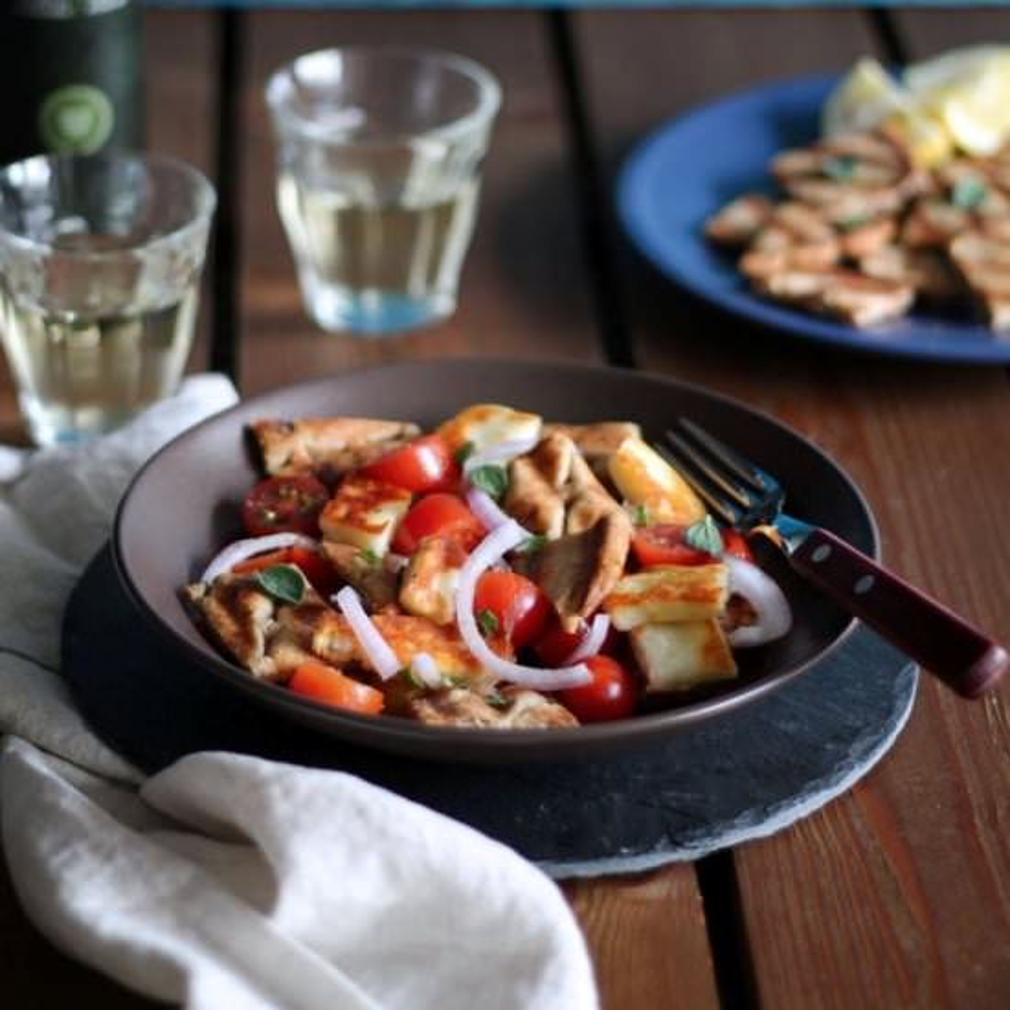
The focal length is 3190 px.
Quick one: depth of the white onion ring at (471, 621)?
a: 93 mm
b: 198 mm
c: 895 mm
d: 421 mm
c: 895 mm
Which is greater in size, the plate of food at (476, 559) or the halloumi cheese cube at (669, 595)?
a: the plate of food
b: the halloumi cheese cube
a: the plate of food
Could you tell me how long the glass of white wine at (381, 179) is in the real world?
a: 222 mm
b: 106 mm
b: 106 mm
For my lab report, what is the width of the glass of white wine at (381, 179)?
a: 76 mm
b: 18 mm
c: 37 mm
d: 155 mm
a: 76 mm
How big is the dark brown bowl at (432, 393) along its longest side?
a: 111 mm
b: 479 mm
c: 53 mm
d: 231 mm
d: 231 mm
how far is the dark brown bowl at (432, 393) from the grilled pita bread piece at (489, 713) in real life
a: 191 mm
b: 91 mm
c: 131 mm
a: 191 mm
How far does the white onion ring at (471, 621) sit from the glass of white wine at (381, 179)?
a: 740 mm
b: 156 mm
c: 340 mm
c: 340 mm
